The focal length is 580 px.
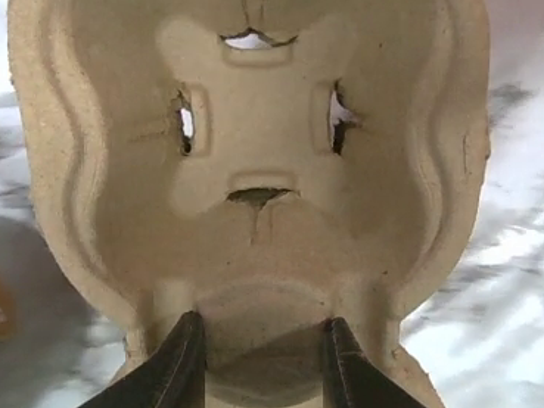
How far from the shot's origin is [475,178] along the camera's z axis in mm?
135

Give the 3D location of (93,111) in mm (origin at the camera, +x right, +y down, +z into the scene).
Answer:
(-40, -21, 134)

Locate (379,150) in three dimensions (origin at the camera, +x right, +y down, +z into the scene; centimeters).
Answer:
(2.8, -1.4, 15.1)

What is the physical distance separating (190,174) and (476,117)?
0.08 metres

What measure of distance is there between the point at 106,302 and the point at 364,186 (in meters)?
0.07

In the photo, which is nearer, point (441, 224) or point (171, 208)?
point (441, 224)

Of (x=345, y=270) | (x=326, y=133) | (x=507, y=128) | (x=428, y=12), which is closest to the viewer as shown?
(x=428, y=12)

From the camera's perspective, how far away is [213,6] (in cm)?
14.7

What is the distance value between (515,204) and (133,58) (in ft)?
0.72

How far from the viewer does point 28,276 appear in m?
0.29

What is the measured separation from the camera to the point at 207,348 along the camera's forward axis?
4.48 inches

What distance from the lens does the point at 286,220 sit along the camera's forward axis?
0.16 m

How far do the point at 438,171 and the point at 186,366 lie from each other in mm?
72

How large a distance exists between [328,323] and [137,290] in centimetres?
4.8

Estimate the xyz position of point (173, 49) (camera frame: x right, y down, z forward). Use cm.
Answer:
(-2.6, -4.1, 16.0)

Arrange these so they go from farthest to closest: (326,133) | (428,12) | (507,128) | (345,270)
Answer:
(507,128)
(326,133)
(345,270)
(428,12)

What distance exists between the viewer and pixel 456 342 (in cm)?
30.8

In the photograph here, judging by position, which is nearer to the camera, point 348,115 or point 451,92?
point 451,92

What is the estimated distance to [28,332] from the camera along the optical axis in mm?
276

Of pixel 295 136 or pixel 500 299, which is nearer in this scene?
pixel 295 136

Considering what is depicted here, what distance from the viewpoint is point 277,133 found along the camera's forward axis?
0.554 feet

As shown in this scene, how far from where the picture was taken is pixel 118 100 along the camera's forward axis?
14.5 cm

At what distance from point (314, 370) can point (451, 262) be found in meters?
0.04
